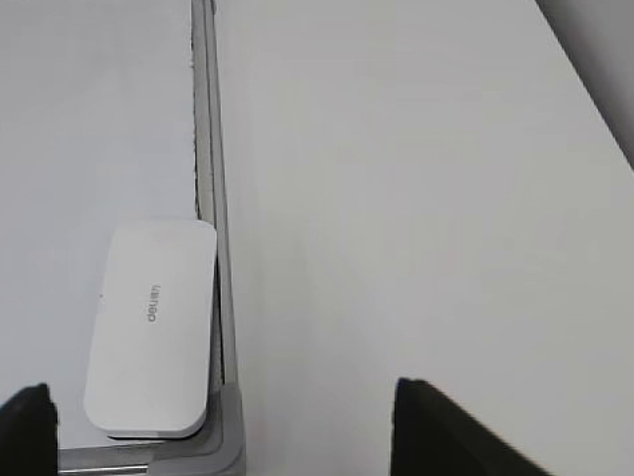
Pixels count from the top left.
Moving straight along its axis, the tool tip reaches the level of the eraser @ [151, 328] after 21 cm.
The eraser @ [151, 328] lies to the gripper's left.
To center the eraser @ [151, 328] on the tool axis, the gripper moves 3 cm left and 9 cm down.
